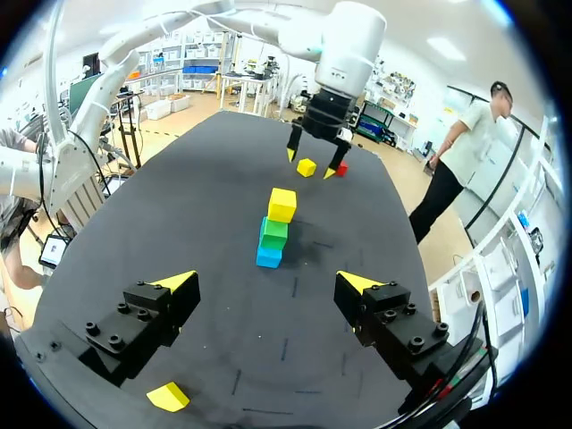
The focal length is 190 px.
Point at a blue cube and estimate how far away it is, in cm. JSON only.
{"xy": [269, 258], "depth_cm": 24.5}
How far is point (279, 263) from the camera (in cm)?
26.8
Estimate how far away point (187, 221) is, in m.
0.287
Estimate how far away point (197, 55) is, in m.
2.921
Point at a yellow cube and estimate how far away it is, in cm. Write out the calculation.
Location: (282, 200)
Edge pixels: (280, 221), (285, 190)
Apparent span = √((285 − 280)² + (221 − 190)²) = 31 px
True span ≈ 4.0 cm
Distance from the camera = focal length × true span / apparent span = 190 × 4.0 / 31 = 24.5 cm
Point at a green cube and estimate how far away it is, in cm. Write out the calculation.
Location: (273, 231)
Edge pixels: (271, 248), (275, 221)
Apparent span = √((275 − 271)² + (248 − 221)²) = 27 px
True span ≈ 3.6 cm
Distance from the camera = focal length × true span / apparent span = 190 × 3.6 / 27 = 25.3 cm
